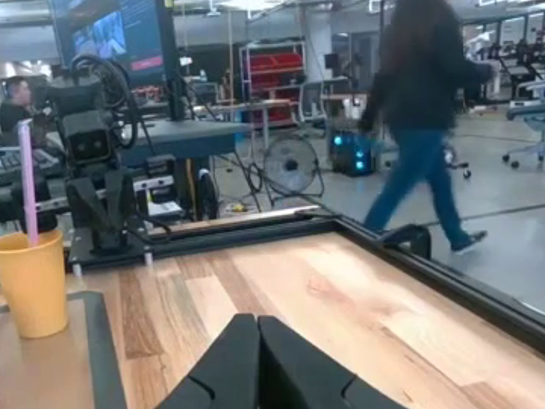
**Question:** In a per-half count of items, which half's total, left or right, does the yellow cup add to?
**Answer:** left

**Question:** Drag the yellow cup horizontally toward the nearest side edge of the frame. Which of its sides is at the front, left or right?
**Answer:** left

